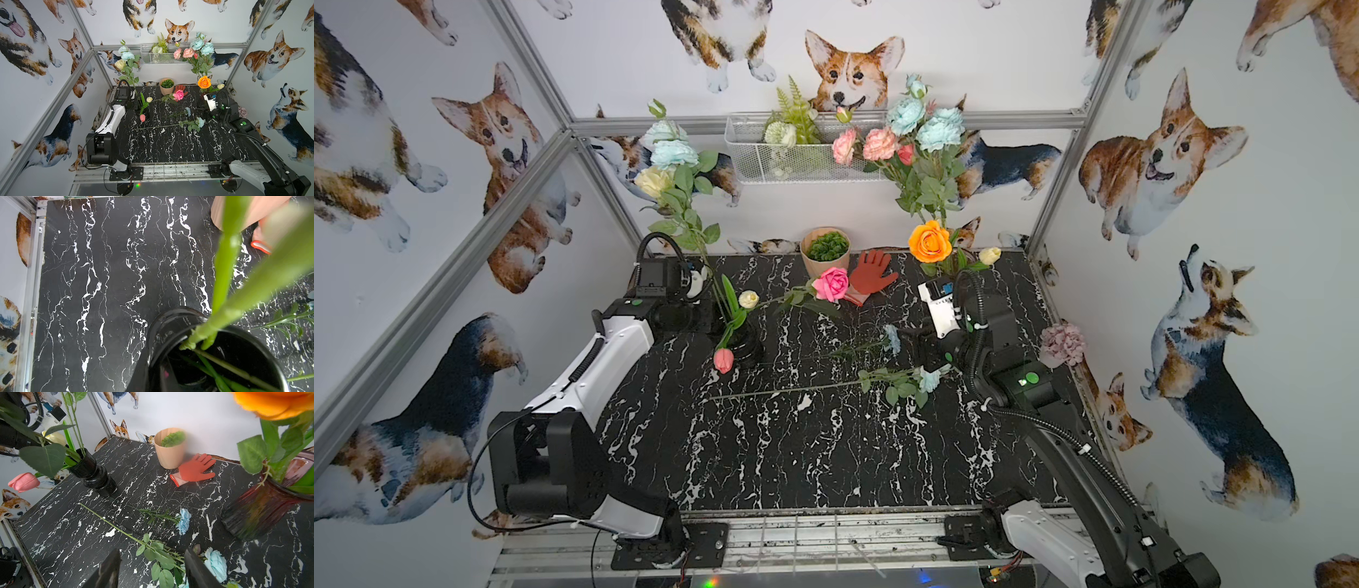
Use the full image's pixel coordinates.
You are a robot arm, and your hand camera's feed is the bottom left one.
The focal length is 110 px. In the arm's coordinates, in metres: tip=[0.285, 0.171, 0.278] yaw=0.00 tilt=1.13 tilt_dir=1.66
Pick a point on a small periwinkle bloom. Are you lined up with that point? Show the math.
Small periwinkle bloom: at (183, 521)
Going straight down, the gripper lands at: (169, 573)
Offset right in the image ≈ 0.054 m
Offset up in the image ≈ 0.125 m
Image right, in the arm's axes = (cos(yaw), sin(yaw)) = (cos(0.00), sin(0.00)) = (1.000, 0.000)
Image up, in the arm's axes = (-sin(yaw), cos(yaw)) = (0.000, 1.000)
Move = offset right × image right + offset up × image up = 0.054 × (1.000, 0.000) + 0.125 × (0.000, 1.000) = (0.054, 0.125) m
Goal = tip + move = (0.285, 0.171) + (0.054, 0.125) = (0.339, 0.296) m
Length of the move = √(0.054² + 0.125²) = 0.136 m
Lined up (within 0.02 m)? 0.136 ≥ 0.02, so no
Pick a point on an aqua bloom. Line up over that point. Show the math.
Aqua bloom: at (215, 562)
Going straight down, the gripper lands at: (169, 573)
Offset right in the image ≈ 0.109 m
Offset up in the image ≈ 0.016 m
Image right, in the arm's axes = (cos(yaw), sin(yaw)) = (cos(0.00), sin(0.00)) = (1.000, 0.000)
Image up, in the arm's axes = (-sin(yaw), cos(yaw)) = (0.000, 1.000)
Move = offset right × image right + offset up × image up = 0.109 × (1.000, 0.000) + 0.016 × (0.000, 1.000) = (0.109, 0.016) m
Goal = tip + move = (0.285, 0.171) + (0.109, 0.016) = (0.394, 0.187) m
Length of the move = √(0.109² + 0.016²) = 0.110 m
Lined up already (within 0.02 m)? 0.110 ≥ 0.02, so no
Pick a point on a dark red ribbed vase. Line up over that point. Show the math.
Dark red ribbed vase: at (254, 510)
Going straight down, the gripper lands at: (169, 573)
Offset right in the image ≈ 0.194 m
Offset up in the image ≈ 0.096 m
Image right, in the arm's axes = (cos(yaw), sin(yaw)) = (cos(0.00), sin(0.00)) = (1.000, 0.000)
Image up, in the arm's axes = (-sin(yaw), cos(yaw)) = (0.000, 1.000)
Move = offset right × image right + offset up × image up = 0.194 × (1.000, 0.000) + 0.096 × (0.000, 1.000) = (0.194, 0.096) m
Goal = tip + move = (0.285, 0.171) + (0.194, 0.096) = (0.479, 0.267) m
Length of the move = √(0.194² + 0.096²) = 0.216 m
Lined up already (within 0.02 m)? 0.216 ≥ 0.02, so no
